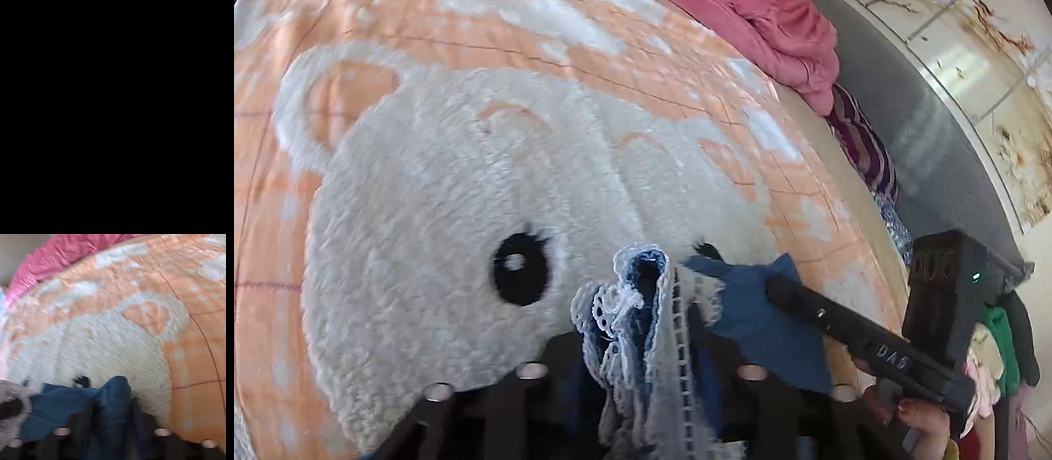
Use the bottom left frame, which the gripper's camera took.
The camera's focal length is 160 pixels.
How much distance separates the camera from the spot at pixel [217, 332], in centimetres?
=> Looks like 12.3cm.
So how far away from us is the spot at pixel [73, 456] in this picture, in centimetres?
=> I'd estimate 5.7cm.
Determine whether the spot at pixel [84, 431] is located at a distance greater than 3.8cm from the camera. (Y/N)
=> Y
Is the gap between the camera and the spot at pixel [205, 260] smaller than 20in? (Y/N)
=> Y
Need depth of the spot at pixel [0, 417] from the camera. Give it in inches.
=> 4.8in from the camera.
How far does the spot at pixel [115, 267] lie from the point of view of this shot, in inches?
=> 12.9in, roughly.
